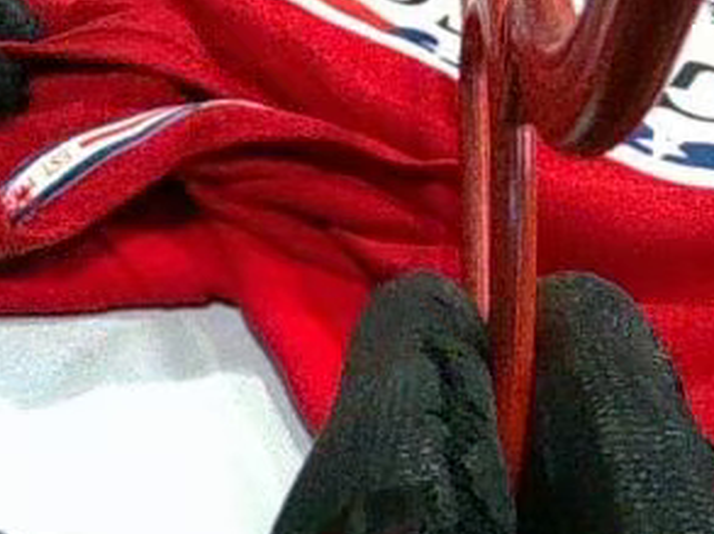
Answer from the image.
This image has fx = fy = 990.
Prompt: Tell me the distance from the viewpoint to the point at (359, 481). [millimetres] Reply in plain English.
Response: The point at (359, 481) lies at roughly 63 mm from the camera.

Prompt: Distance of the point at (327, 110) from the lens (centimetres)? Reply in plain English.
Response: In camera coordinates, the point at (327, 110) has a depth of 23.0 cm.

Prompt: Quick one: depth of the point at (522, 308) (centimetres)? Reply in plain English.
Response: From the viewpoint of this photo, the point at (522, 308) is 8.4 cm away.

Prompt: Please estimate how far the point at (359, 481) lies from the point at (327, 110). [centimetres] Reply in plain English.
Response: A straight line from the point at (359, 481) to the point at (327, 110) would be 17.4 cm long.

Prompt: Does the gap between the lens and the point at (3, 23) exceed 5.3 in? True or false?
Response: true

